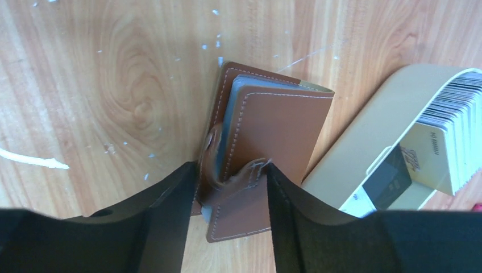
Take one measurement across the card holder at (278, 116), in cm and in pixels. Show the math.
Physical size ~ 10.7 cm
Opposite edges: (236, 237), (279, 75)
Apparent size = sqrt((279 - 236)**2 + (237 - 75)**2) = 168 px
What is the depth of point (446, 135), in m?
0.152
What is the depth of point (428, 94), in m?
0.158
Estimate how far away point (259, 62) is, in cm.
14.6
